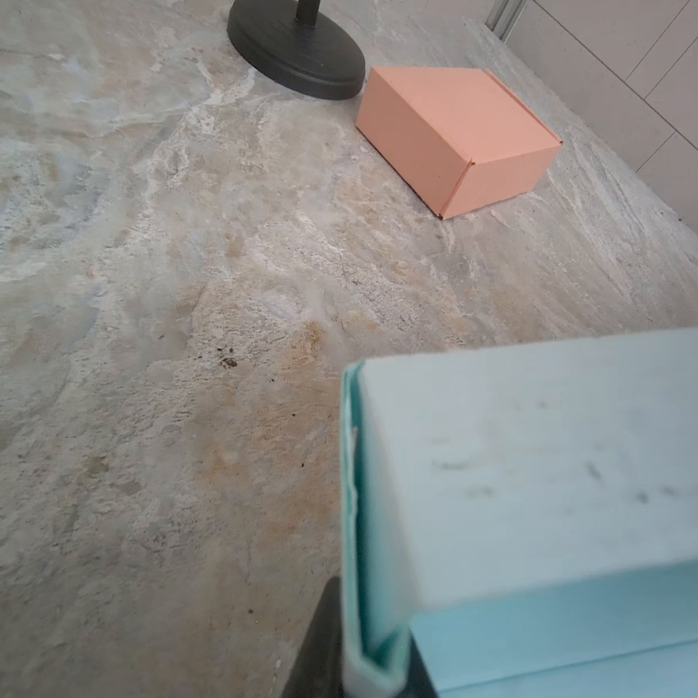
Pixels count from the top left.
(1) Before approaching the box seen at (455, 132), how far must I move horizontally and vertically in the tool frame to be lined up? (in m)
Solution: right by 0.072 metres / up by 0.105 metres
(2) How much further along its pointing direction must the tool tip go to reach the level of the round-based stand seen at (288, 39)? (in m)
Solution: 0.317 metres
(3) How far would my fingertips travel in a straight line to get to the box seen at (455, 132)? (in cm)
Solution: 27.9 centimetres
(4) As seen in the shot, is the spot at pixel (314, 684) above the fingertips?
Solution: no
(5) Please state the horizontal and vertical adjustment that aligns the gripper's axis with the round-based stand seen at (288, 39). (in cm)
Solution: left by 4.8 centimetres / up by 16.7 centimetres
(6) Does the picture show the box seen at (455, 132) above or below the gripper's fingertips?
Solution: above
